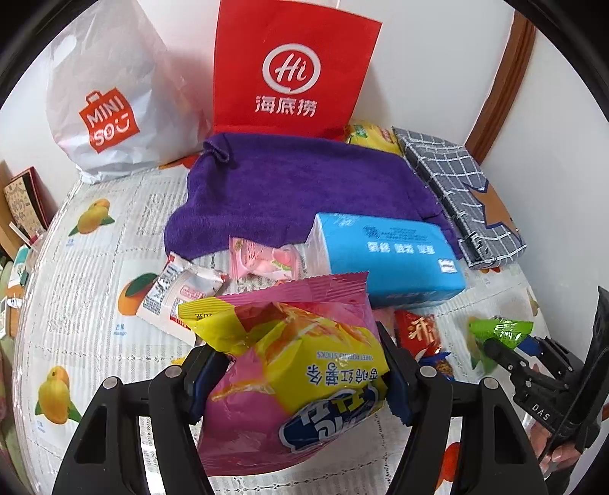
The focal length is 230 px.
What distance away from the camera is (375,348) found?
8.5 centimetres

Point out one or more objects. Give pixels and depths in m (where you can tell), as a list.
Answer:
- white shopping bag [110,95]
- blue tissue pack [388,255]: 0.193 m
- grey checked cloth [464,198]: 0.375 m
- purple towel [297,190]: 0.309 m
- small pink packet [263,259]: 0.210 m
- yellow packet [369,133]: 0.392 m

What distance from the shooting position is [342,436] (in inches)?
5.89

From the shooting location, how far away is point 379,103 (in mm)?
413

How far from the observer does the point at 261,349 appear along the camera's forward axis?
3.17 inches

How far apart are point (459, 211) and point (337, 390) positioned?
352 mm

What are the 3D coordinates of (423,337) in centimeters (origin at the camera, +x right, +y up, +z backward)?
(11.4, -6.7, -18.6)

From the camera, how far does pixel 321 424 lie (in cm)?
6.9

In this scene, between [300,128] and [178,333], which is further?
[300,128]

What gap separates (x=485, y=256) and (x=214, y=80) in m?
0.47

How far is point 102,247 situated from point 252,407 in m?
0.27

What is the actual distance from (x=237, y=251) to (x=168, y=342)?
106 mm

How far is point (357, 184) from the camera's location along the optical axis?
34.7 centimetres

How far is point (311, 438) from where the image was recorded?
0.222 ft

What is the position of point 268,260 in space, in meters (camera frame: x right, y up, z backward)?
(-0.028, 0.004, -0.211)

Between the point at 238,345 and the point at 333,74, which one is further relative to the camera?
the point at 333,74

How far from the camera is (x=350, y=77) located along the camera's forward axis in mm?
265

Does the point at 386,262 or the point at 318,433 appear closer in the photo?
the point at 318,433
